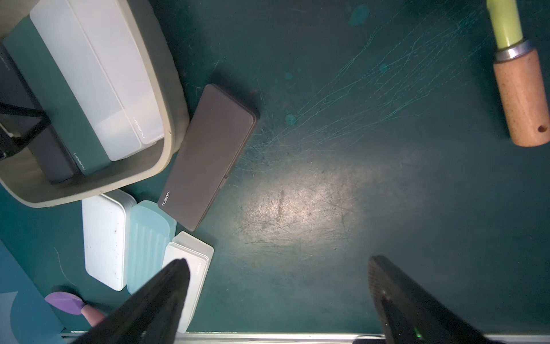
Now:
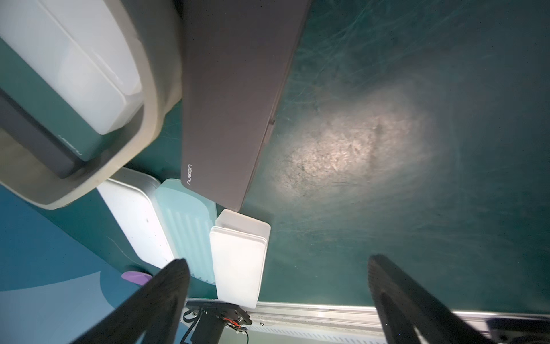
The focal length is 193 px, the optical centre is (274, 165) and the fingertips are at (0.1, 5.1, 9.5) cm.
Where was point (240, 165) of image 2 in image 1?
[201, 199]
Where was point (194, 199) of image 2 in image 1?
[161, 218]
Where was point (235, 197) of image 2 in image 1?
[193, 218]
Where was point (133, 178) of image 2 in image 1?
[118, 195]
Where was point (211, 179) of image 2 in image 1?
[180, 204]
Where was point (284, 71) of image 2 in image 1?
[237, 150]
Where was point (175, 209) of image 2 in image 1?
[142, 225]
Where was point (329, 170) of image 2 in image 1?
[256, 212]
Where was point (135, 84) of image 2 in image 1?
[151, 140]
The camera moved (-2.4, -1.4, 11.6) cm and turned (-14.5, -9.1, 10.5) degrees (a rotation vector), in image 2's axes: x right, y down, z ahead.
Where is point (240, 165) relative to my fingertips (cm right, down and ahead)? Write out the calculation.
Same point in image 1: (201, 199)
Lens distortion: small
Corrected for the turn = (201, 199) rotated by (14.5, 9.1, -10.5) degrees = (238, 159)
Parallax in y = 159 − 165 = -6 px, too small to triangulate
Estimated depth ≈ 16.4 cm
Right of the camera = (x − centre x) × depth / focal length = (240 − 274) × 16.4 / 193 = -2.9 cm
Down from the camera = (y − centre y) × depth / focal length = (165 − 165) × 16.4 / 193 = 0.0 cm
Offset = (right, down, depth) − fingertips = (-2.9, 0.0, 16.4) − (0.1, 5.1, 9.5) = (-3.0, -5.1, 6.9) cm
Between the fingers? no
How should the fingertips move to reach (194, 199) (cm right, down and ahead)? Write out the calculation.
Same point in image 1: (161, 218)
Lens distortion: small, but non-square pixels can throw off triangulation
Estimated depth ≈ 21.9 cm
Right of the camera ≈ -9.1 cm
Down from the camera ≈ 3.7 cm
Offset = (right, down, depth) − fingertips = (-9.1, 3.7, 21.9) − (0.1, 5.1, 9.5) = (-9.2, -1.4, 12.4) cm
Between the fingers? no
